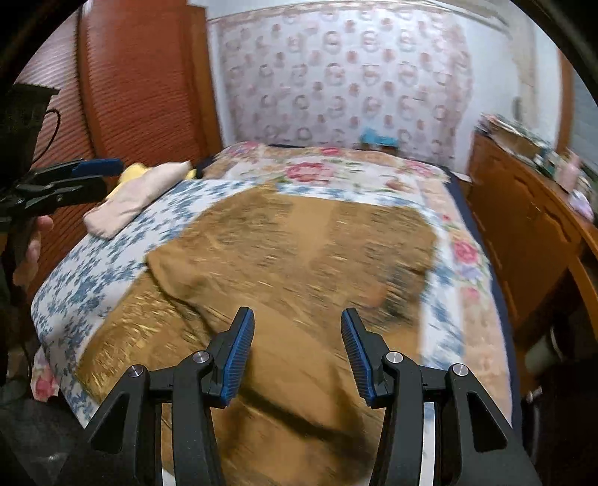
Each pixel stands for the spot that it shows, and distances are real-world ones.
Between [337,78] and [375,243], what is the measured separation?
1.950m

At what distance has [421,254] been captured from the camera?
227 mm

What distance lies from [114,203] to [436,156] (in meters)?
2.159

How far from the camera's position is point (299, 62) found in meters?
1.493

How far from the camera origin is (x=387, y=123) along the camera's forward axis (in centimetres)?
164.4

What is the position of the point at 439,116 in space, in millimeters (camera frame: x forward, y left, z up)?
(1413, -1170, 1166)

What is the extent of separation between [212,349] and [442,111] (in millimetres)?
2163

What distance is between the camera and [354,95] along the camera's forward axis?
5.180 ft

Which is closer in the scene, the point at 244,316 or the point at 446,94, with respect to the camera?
the point at 244,316

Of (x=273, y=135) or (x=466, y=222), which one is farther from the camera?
(x=273, y=135)

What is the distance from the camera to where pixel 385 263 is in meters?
0.233

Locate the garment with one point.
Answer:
(299, 254)

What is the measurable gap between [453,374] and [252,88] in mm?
2385

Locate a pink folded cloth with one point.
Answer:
(131,202)

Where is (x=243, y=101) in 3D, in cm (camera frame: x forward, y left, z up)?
(186.6, 51.1, 150.4)

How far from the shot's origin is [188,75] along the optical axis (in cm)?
94.5

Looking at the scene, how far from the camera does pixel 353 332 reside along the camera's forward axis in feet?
0.314

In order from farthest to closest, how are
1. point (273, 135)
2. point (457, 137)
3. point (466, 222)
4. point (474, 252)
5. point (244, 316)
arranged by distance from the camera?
point (273, 135)
point (457, 137)
point (466, 222)
point (474, 252)
point (244, 316)

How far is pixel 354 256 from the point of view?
0.824 ft
